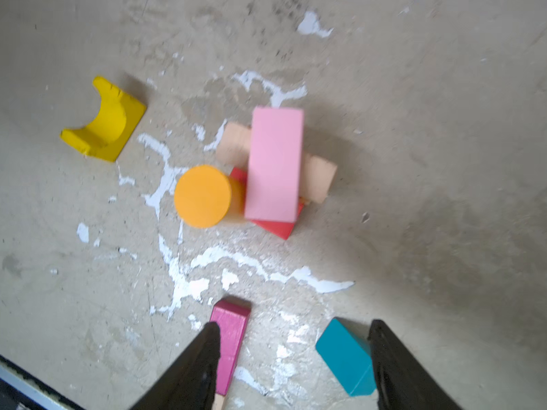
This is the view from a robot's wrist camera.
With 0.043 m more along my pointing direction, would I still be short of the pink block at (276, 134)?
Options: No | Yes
Yes
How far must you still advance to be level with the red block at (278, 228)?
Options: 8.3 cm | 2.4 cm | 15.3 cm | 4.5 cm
8.3 cm
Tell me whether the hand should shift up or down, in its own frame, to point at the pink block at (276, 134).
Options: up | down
up
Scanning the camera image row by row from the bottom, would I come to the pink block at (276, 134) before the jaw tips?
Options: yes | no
no
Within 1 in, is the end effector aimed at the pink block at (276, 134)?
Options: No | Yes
No
